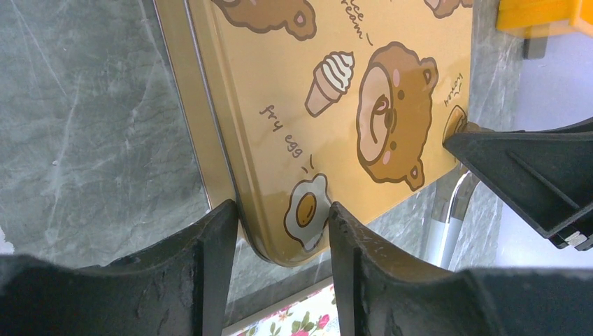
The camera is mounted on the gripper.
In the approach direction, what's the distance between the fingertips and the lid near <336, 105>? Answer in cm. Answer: 3.5
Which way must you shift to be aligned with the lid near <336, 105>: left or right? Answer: right
